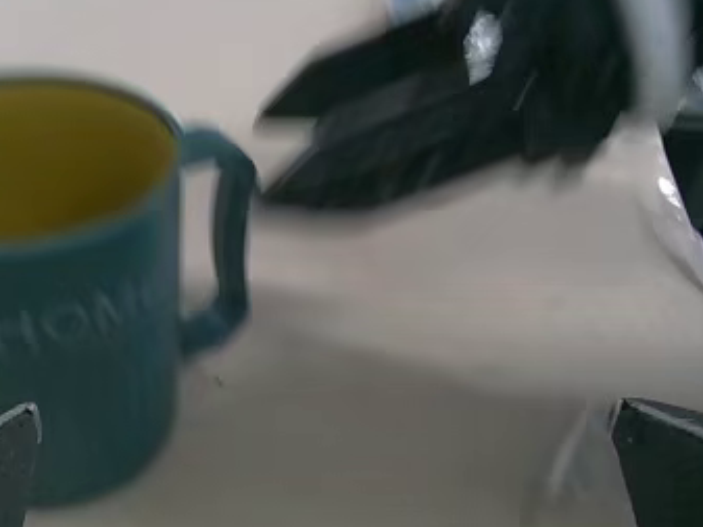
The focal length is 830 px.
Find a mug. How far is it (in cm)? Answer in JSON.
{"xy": [65, 288], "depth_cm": 18.5}
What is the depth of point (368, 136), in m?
0.214
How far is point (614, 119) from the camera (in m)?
0.200
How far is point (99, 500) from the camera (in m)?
0.228
